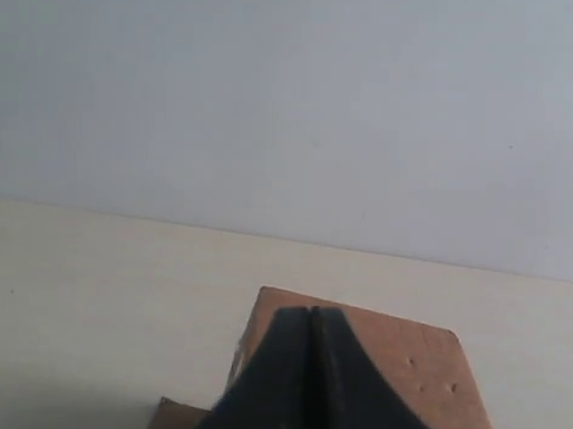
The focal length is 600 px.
What distance separates the point at x=178, y=401 from the point at x=487, y=249 (cm)?
47.6
How far back from the lens is the point at x=399, y=1 (cm)?
61.3
camera to the point at x=501, y=138 distance pls
Give it in cm.
69.6
How far away from the viewer does the point at x=373, y=127 sit (cm)?
67.5
What is the distance between the camera and the point at x=244, y=59 (cm)?
62.7
Is the point at x=178, y=401 further back in the scene than the point at x=487, y=249? Reply YES or NO.
NO
The point at x=506, y=67: less than 34 cm from camera? Reply YES or NO.
NO
